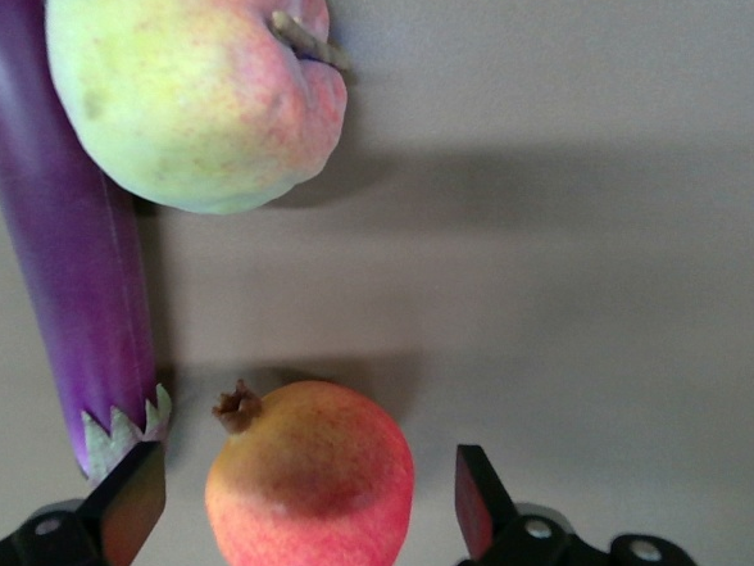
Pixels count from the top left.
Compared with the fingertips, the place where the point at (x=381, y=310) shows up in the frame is higher.
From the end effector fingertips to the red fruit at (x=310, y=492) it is 11 mm.
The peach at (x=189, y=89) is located 117 mm from the end effector's fingertips.
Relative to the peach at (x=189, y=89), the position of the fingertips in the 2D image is lower.
